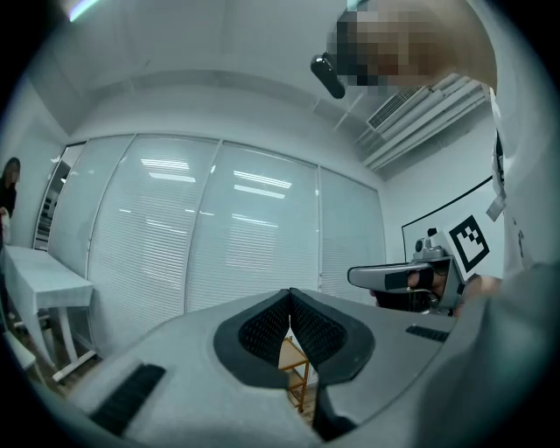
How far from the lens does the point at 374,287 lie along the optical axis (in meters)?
0.14

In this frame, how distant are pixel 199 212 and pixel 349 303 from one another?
1117mm

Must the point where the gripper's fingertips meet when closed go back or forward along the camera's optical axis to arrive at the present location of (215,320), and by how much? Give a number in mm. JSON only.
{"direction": "back", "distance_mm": 47}

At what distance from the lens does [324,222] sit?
1283 mm

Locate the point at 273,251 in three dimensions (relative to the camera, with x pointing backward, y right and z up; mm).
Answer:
(-1063, -84, -224)

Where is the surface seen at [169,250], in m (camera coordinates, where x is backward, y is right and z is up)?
(-0.792, -0.850, -0.197)

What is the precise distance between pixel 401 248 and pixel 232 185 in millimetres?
2197

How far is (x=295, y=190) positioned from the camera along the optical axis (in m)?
1.27

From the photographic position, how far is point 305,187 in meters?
1.32

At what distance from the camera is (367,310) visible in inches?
2.54

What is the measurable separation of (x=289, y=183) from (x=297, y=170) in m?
0.21

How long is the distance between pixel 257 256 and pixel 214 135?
1.26 metres

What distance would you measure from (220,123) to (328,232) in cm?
163.7

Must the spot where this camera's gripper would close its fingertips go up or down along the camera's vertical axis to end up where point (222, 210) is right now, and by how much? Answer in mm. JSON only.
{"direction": "up", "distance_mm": 165}

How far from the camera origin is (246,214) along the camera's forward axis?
1060 mm

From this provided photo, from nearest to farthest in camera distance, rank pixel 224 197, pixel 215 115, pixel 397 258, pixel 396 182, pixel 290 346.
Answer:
pixel 290 346, pixel 224 197, pixel 215 115, pixel 397 258, pixel 396 182

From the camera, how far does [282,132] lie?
1386 mm

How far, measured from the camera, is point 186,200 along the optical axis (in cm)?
91.2

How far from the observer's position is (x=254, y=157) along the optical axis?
121.1cm

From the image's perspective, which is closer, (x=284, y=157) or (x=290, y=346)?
(x=290, y=346)

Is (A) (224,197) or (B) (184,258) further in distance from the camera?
(A) (224,197)

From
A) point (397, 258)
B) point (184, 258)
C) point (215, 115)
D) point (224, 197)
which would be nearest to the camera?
point (184, 258)

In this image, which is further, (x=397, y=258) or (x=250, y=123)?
(x=397, y=258)

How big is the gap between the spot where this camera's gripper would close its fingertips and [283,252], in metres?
0.99

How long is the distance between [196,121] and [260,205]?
122.5 cm

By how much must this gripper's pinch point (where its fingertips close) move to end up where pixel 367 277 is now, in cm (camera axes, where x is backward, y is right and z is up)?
(-4.5, 10.5, -2.0)

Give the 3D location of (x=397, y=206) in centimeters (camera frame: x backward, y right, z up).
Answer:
(-160.9, 170.9, 27.4)
